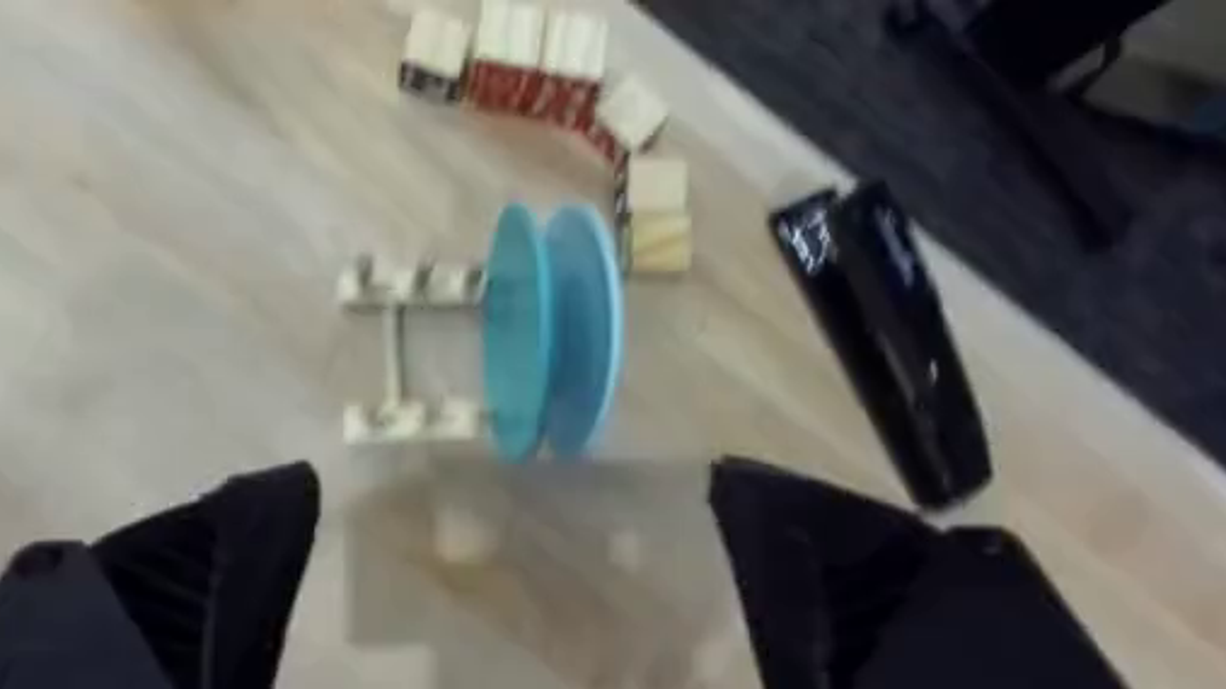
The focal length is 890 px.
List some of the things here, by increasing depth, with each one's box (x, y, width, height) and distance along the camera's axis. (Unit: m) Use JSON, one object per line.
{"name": "light blue plastic spool", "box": [481, 205, 143, 254], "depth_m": 0.389}
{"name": "small wooden block", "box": [469, 0, 78, 114], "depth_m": 0.405}
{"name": "small wooden block", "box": [527, 12, 82, 116], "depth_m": 0.409}
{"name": "white plastic bracket", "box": [339, 256, 147, 189], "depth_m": 0.431}
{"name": "small wooden block", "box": [399, 10, 73, 92], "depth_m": 0.431}
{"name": "black stapler", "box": [769, 181, 222, 329], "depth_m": 0.435}
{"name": "small wooden block", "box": [621, 213, 71, 63], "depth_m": 0.437}
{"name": "small wooden block", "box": [621, 155, 68, 58], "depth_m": 0.440}
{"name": "small wooden block", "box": [585, 77, 82, 83], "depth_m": 0.441}

